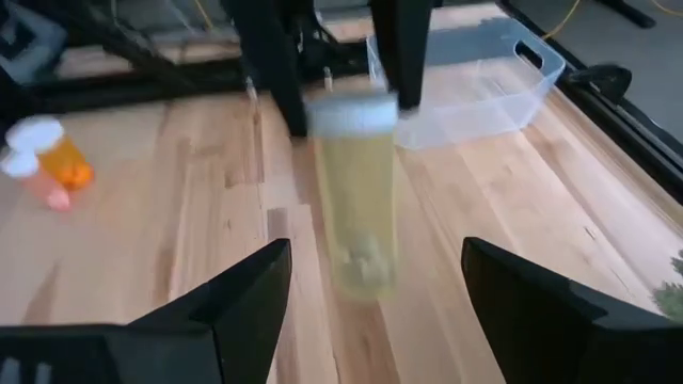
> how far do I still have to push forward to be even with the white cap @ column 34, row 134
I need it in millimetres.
237
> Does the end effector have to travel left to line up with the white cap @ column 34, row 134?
Yes.
